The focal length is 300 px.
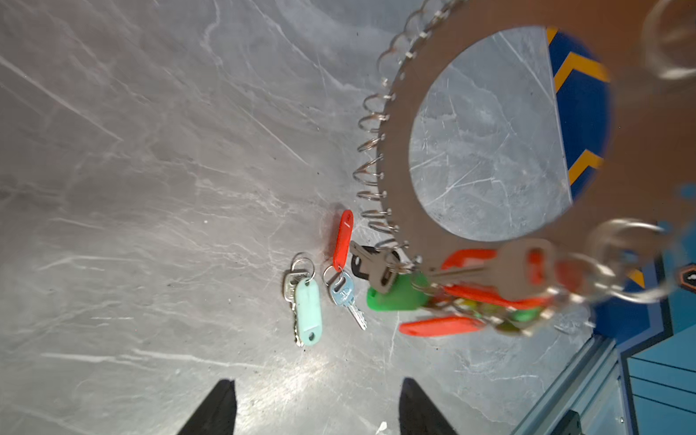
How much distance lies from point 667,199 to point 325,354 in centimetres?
20.8

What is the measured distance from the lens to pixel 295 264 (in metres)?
0.224

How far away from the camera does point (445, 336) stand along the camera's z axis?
325 mm

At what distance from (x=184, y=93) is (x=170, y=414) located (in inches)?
7.46

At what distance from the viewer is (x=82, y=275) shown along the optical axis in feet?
0.484

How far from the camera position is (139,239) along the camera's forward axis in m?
0.165

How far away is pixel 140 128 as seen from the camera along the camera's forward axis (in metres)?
0.170

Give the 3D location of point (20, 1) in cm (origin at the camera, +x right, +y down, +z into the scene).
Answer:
(-17.2, -10.6, 14.1)

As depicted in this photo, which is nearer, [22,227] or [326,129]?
[22,227]

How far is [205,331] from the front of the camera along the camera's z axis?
0.183m

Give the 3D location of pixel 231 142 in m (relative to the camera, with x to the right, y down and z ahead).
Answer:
(-0.083, -0.049, 0.202)

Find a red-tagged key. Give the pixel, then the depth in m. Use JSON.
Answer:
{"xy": [343, 288], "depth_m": 0.248}

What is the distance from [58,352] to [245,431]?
0.121 m

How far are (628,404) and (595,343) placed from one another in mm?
164

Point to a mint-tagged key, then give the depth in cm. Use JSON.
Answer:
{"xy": [307, 310], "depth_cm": 22.4}

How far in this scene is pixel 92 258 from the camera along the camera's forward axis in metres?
0.151

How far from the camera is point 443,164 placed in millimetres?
343

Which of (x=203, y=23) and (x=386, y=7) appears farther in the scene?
(x=386, y=7)

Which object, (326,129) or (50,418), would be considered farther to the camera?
(326,129)
